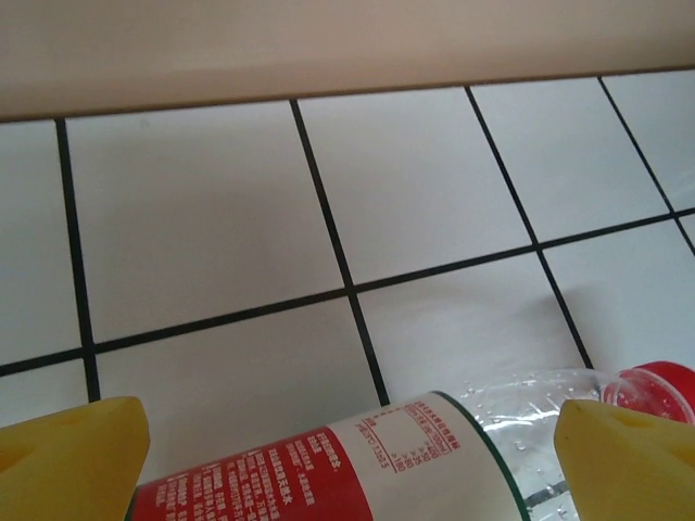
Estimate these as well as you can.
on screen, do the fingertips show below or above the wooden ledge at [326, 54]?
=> below
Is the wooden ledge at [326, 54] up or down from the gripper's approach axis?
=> up
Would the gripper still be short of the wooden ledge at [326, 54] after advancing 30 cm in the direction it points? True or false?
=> false
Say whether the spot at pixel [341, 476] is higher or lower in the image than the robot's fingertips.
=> lower
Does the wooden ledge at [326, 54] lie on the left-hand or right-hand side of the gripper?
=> left
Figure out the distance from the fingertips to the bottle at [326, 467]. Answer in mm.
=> about 12 mm
